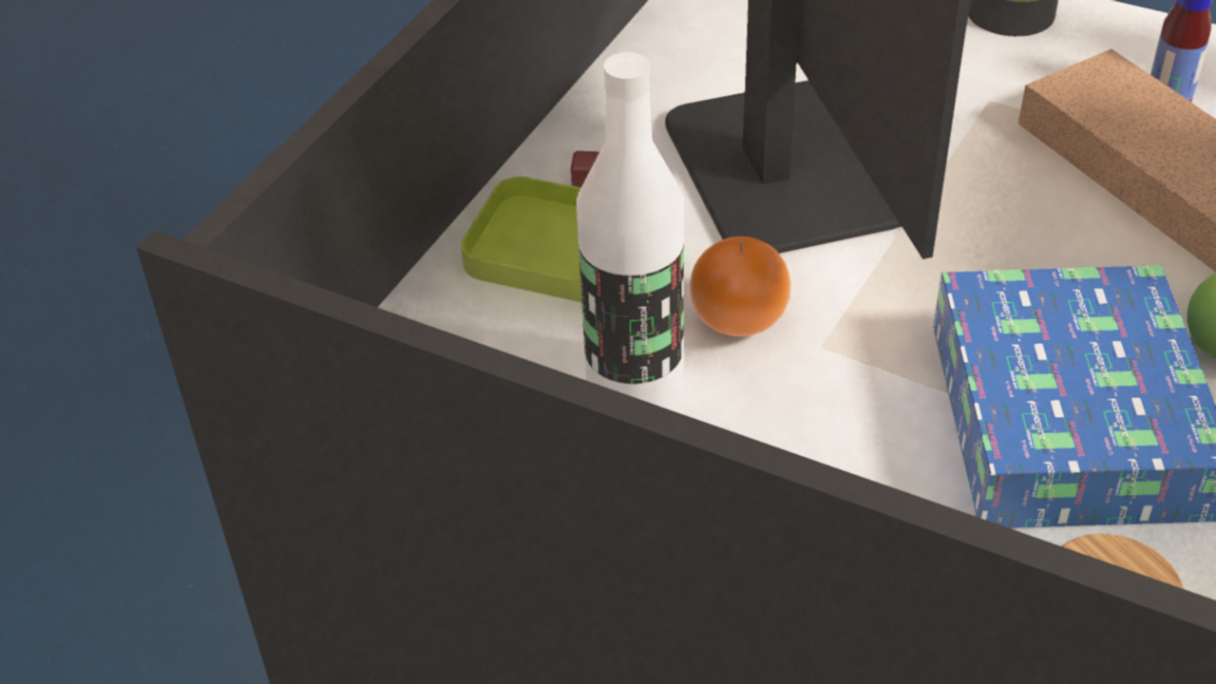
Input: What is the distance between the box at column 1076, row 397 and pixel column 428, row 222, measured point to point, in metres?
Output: 0.55
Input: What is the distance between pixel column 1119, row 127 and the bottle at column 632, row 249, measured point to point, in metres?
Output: 0.53
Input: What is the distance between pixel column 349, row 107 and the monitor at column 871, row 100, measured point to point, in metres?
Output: 0.39
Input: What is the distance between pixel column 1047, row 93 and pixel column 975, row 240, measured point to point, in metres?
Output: 0.17
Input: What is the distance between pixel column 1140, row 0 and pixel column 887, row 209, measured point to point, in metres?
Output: 2.00
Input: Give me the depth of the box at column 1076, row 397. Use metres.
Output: 1.17
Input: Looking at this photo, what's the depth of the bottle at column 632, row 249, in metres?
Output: 1.13
